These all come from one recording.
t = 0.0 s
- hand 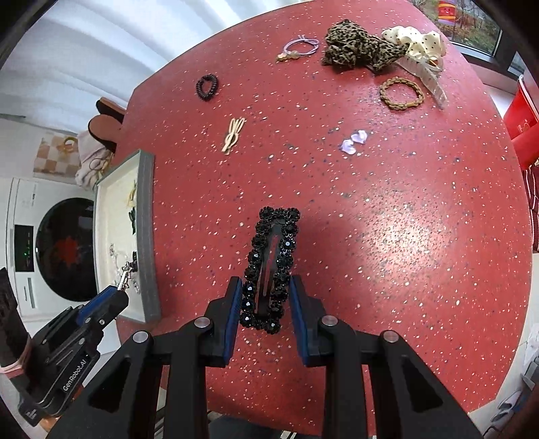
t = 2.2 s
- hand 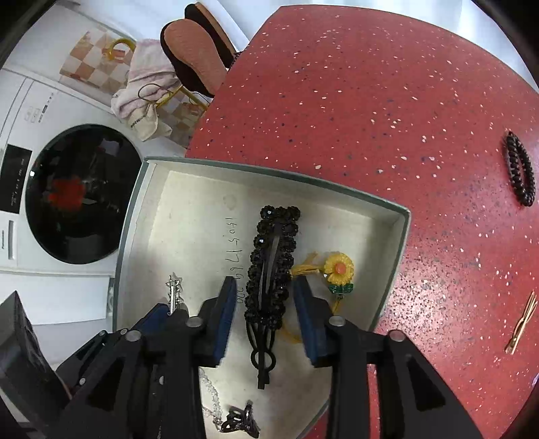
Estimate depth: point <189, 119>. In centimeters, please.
Around 76.1 cm.
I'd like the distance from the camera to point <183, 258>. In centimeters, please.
Its depth is about 16.8 cm.
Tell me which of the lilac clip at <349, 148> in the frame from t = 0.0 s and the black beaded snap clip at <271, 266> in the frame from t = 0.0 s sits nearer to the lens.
Pretty sure it's the black beaded snap clip.
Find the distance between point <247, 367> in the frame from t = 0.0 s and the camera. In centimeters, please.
About 22.4 cm.
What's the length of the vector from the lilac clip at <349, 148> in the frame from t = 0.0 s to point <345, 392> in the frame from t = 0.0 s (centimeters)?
I'd say 20.9 cm.
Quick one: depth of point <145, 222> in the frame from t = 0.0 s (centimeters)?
The camera is 29.1 cm from point <145, 222> in the frame from t = 0.0 s.
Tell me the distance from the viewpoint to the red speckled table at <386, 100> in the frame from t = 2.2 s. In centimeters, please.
It's about 11.7 cm away.
